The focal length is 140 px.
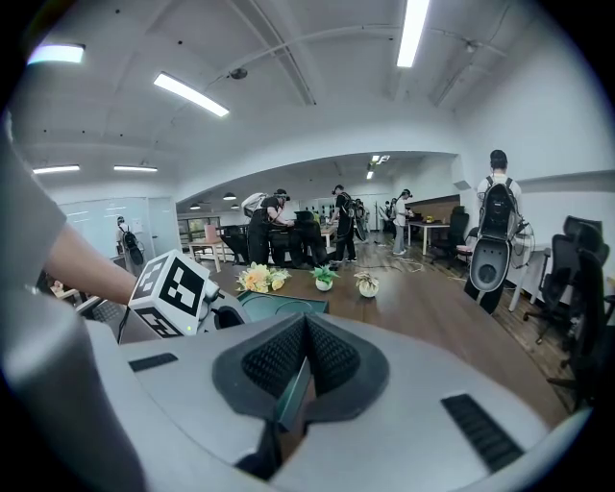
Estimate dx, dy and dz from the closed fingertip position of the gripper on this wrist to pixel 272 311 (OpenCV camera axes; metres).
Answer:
(-0.078, 0.109, 0.214)

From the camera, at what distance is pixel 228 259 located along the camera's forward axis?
364.4 centimetres

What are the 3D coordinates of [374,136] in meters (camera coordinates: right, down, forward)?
(1.151, -1.864, 2.069)

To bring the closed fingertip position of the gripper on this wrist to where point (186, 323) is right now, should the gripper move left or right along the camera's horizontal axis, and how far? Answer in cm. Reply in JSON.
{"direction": "left", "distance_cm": 12.3}

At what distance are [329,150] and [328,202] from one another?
2.559 m

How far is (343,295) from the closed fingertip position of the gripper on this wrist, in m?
0.420

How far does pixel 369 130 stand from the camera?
2065mm

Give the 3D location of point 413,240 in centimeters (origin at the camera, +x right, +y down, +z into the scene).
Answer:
(347.7, -9.4, 417.9)

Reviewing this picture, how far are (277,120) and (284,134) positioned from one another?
1.355 ft

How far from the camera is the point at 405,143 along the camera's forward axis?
1.925 m

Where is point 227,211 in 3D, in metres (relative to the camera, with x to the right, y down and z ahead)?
(-3.046, -1.193, 4.979)

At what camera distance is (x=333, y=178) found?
4.713 meters

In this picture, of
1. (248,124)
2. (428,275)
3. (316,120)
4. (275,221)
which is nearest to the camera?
(428,275)

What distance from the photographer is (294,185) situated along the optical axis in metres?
4.962

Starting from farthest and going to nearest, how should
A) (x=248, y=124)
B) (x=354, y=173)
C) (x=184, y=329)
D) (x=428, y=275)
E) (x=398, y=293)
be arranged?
(x=354, y=173), (x=248, y=124), (x=428, y=275), (x=398, y=293), (x=184, y=329)

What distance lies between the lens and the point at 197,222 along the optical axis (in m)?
4.681

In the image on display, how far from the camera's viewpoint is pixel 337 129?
2.231 m

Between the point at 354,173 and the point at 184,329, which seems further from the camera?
the point at 354,173

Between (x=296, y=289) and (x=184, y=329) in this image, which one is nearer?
(x=184, y=329)

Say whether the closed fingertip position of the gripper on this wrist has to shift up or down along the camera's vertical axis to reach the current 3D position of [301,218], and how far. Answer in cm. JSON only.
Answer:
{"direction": "up", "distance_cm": 39.4}

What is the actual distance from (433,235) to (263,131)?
479.1cm

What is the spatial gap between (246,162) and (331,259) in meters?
2.819

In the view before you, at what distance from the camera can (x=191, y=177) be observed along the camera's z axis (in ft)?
11.403

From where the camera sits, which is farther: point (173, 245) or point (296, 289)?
point (173, 245)

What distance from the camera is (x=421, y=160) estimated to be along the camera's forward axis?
10.097ft

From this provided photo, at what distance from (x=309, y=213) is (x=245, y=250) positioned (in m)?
1.128

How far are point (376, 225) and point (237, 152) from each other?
4783mm
